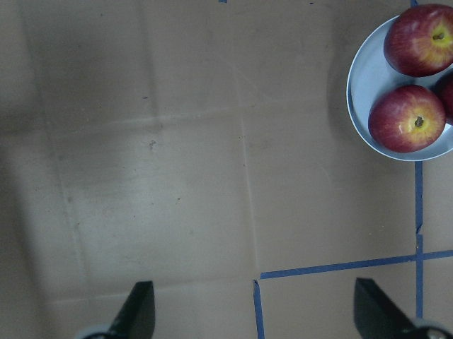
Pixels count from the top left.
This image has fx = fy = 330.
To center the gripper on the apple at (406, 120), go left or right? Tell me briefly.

That's right.

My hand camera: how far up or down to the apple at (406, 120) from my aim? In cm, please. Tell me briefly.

About 9.2 cm up.

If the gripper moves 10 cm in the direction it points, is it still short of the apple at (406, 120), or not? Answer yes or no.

Yes.

